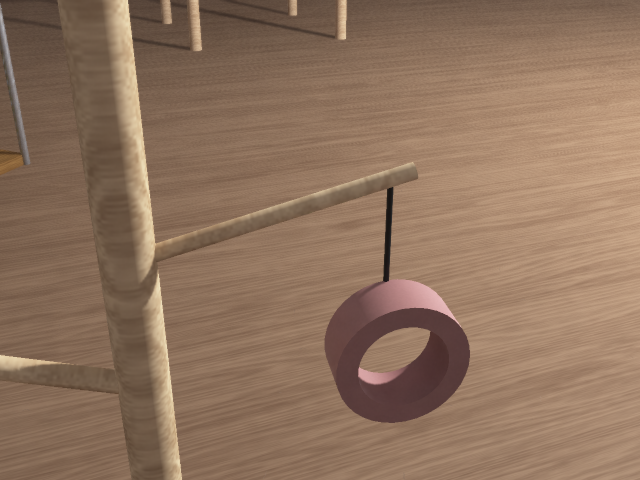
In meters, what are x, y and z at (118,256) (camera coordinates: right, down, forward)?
(-0.061, 0.005, 0.221)

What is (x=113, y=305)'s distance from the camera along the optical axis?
23.0cm

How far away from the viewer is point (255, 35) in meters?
1.934

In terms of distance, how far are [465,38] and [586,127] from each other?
29.47 inches

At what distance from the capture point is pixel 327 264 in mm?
800

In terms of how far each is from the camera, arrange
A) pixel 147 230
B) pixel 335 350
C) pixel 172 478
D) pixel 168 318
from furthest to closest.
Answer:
pixel 168 318 → pixel 172 478 → pixel 335 350 → pixel 147 230

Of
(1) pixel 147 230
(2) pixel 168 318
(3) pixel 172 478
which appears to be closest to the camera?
(1) pixel 147 230

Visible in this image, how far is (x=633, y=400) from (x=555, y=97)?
0.921m

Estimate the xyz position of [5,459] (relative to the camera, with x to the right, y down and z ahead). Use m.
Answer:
(-0.230, 0.160, 0.534)

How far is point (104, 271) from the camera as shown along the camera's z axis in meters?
0.225

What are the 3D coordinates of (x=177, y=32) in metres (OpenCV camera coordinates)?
(-0.384, -0.559, 1.970)

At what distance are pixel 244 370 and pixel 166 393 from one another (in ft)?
1.259

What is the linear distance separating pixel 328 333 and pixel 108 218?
8.5 cm

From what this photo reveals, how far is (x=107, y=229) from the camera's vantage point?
21.7 centimetres

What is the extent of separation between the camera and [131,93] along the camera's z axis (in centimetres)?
20.4

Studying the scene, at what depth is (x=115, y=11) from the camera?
0.192 m

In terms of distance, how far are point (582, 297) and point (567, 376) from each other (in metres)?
0.141

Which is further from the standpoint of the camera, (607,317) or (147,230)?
(607,317)

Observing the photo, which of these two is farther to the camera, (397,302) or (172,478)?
(172,478)

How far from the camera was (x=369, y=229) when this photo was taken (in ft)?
2.884

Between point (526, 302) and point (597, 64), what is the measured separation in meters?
1.100

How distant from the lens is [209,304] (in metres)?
0.726
